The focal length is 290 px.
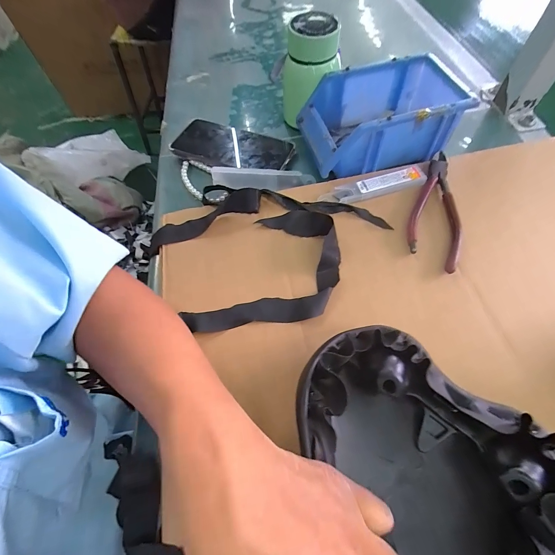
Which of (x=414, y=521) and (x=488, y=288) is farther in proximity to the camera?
(x=488, y=288)

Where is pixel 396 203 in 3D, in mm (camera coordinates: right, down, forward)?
(136, -85, 335)

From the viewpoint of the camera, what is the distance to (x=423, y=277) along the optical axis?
28.8 cm

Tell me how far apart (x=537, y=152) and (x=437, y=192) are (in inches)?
6.26

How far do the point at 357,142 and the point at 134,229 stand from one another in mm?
1206

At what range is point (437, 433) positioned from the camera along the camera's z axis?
0.20 m

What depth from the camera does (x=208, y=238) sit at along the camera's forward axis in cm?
32.8

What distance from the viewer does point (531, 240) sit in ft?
1.02

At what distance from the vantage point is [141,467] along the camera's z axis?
229mm

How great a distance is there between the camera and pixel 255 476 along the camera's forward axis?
13.4cm

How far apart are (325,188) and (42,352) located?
311 mm

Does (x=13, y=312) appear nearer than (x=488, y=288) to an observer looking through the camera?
Yes

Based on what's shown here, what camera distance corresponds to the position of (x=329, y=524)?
136mm

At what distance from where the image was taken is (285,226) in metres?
0.33

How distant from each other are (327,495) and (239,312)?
0.16 m

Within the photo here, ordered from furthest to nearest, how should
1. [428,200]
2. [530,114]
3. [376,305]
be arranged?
[530,114]
[428,200]
[376,305]

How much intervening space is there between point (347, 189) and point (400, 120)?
0.287 feet

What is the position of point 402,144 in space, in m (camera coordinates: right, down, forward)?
(0.148, -0.158, 0.346)

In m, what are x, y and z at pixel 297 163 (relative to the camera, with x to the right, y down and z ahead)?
(0.027, -0.158, 0.403)

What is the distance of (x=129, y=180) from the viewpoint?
1.44 m

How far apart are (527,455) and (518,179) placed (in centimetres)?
32.3

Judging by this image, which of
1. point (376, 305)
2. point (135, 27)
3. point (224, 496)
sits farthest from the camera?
point (135, 27)

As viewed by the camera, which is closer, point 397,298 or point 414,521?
point 414,521
